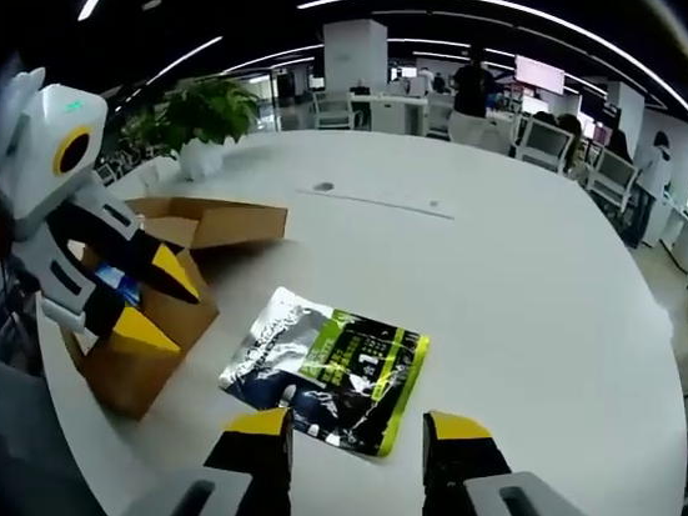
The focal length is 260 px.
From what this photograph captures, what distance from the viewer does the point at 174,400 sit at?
18.1cm

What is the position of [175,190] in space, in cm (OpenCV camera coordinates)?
(-49.2, -21.1, 64.5)

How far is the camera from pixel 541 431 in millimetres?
135

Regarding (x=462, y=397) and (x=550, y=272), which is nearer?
(x=462, y=397)

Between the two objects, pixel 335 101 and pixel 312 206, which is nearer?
pixel 312 206

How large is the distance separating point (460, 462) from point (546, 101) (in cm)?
362.0

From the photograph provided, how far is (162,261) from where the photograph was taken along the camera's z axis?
0.151 metres

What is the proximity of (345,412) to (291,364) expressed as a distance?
0.064 m

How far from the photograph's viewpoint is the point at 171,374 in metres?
0.203

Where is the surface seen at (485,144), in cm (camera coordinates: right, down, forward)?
(148.5, -127.4, 237.7)

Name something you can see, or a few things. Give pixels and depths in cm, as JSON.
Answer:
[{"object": "white counter", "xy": [531, 280], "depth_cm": 27.6}, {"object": "silver-green pouch", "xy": [326, 365], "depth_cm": 20.8}]

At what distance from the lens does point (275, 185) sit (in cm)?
54.5

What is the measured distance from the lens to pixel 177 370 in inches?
8.16

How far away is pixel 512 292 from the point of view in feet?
0.859

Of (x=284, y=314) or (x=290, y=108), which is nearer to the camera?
(x=284, y=314)

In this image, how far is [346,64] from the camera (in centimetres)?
434.7

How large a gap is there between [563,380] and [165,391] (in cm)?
38.5

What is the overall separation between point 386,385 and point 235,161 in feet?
2.654
